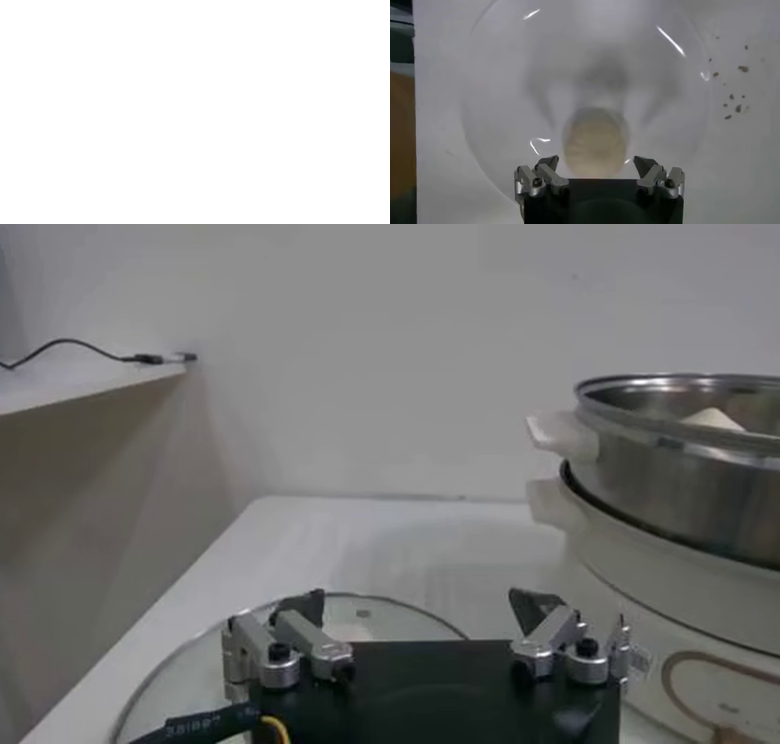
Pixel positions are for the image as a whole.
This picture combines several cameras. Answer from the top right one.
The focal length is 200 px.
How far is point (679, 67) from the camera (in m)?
0.263
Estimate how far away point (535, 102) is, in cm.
26.4
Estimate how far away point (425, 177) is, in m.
0.270
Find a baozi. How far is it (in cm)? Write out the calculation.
Pixel: (595, 142)
Edge pixels: (564, 143), (625, 143)
Size in the image = 625 - 564 = 61 px
Actual size ≈ 8.2 cm
Depth = focal length * actual size / size in the image = 200 * 8.2 / 61 = 26.9 cm
